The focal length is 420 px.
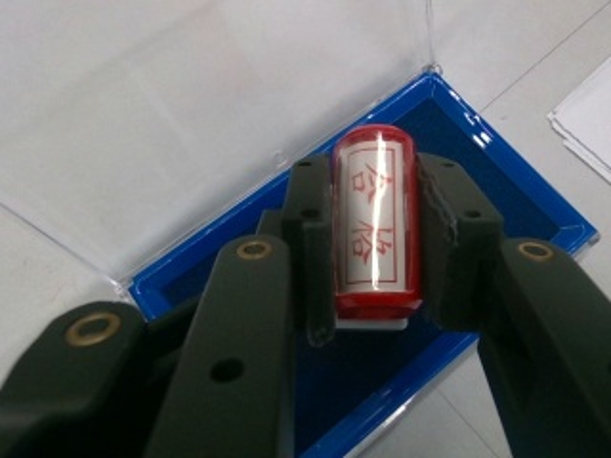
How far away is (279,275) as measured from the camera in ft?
0.241

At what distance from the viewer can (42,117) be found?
0.594 feet

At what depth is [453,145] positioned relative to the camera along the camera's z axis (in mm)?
144

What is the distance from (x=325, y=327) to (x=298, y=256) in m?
0.018

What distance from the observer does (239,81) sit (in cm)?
17.8

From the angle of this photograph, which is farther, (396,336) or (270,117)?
(270,117)

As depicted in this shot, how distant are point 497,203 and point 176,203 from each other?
118mm

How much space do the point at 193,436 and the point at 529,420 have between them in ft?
0.165

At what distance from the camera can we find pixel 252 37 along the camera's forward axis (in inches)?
7.26

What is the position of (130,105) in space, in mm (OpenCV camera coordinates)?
(-72, -51, 179)

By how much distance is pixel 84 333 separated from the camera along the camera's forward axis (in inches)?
2.54

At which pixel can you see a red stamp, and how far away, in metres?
(377, 224), 0.099 metres

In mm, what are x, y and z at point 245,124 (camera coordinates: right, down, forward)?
(-24, -42, 171)

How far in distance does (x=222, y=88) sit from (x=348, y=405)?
0.133m

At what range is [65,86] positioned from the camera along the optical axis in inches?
7.28

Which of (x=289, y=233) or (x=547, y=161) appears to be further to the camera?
(x=547, y=161)

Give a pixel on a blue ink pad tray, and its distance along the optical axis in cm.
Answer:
[510, 205], 13.5 cm

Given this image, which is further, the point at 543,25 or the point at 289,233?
the point at 543,25

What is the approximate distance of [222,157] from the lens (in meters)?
0.168
